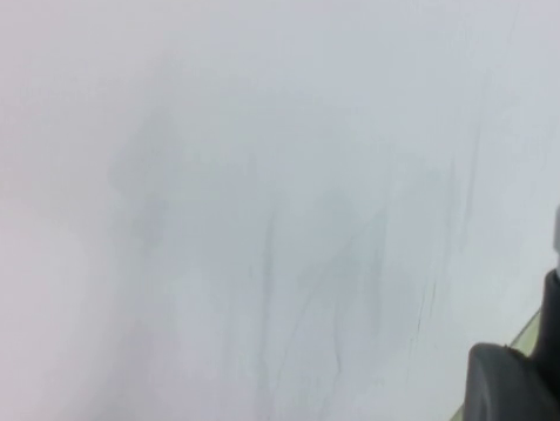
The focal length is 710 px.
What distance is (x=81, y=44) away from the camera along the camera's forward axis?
15.0cm

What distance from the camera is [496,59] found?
313mm

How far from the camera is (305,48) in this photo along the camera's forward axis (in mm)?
208

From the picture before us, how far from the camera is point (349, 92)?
0.232 meters

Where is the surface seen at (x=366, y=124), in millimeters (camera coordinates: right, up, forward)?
(30, 30, 248)

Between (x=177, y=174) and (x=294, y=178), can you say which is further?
(x=294, y=178)

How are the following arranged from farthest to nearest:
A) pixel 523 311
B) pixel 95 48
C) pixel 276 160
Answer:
pixel 523 311 → pixel 276 160 → pixel 95 48

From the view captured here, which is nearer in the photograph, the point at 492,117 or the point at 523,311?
the point at 492,117

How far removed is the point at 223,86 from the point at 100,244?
51mm

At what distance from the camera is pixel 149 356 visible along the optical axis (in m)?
0.199

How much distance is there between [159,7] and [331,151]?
0.297ft

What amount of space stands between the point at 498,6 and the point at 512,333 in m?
0.246

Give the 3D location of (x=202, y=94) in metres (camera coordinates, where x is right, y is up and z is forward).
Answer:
(-0.019, 0.029, 0.182)

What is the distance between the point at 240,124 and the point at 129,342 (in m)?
0.066

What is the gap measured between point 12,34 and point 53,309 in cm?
6.2

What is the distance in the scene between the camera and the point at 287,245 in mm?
236

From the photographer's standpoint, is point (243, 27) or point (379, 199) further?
point (379, 199)

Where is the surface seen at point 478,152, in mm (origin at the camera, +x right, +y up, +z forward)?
(93, 27, 332)

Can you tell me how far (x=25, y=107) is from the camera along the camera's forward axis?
0.145m

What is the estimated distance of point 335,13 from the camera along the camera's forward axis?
8.34 inches

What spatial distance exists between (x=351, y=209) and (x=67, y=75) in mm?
134

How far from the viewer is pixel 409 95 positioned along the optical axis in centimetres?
26.4

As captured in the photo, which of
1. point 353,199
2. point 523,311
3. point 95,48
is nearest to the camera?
point 95,48
